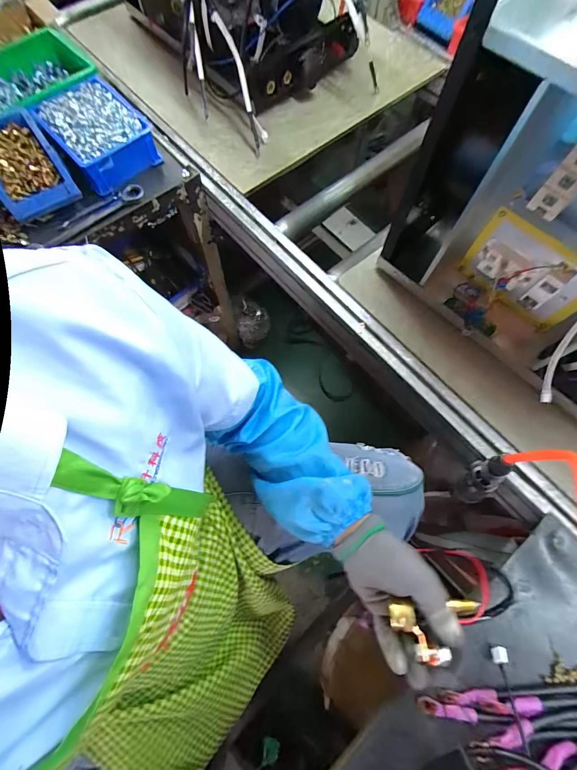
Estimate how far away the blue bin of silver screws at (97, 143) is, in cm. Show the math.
Edges: (63, 90), (134, 176)
True size ≈ 20.8 cm
Size in the image = √((134 - 63)² + (176 - 90)²) = 112 px
Focal length ≈ 330 px
Depth = focal length × true size / size in the image = 330 × 20.8 / 112 = 61.3 cm
